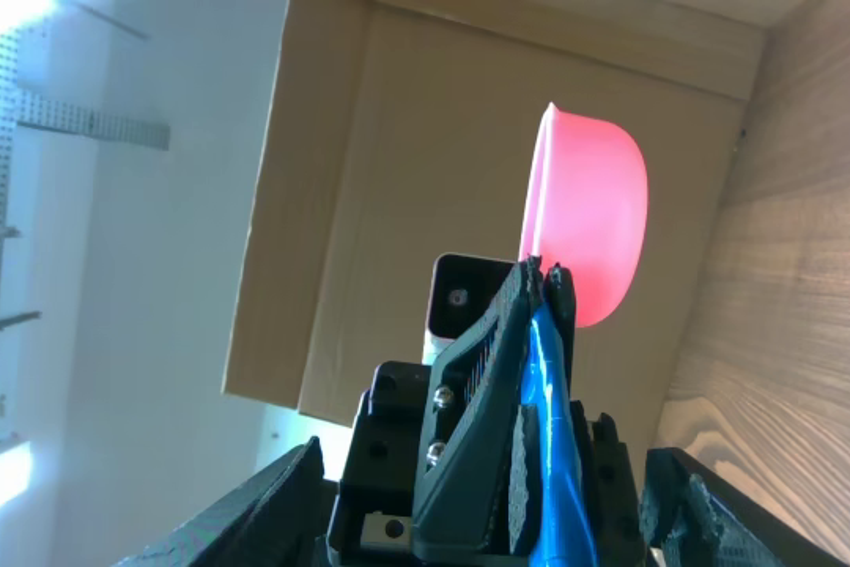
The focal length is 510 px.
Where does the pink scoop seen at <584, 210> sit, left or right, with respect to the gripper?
right
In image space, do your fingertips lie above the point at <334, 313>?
no
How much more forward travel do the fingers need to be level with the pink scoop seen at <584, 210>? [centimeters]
about 7.5 centimetres
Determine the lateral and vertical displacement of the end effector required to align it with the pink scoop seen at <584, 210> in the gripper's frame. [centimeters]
2.8 centimetres to the right, 2.8 centimetres up
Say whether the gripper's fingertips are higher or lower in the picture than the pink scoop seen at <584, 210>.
lower
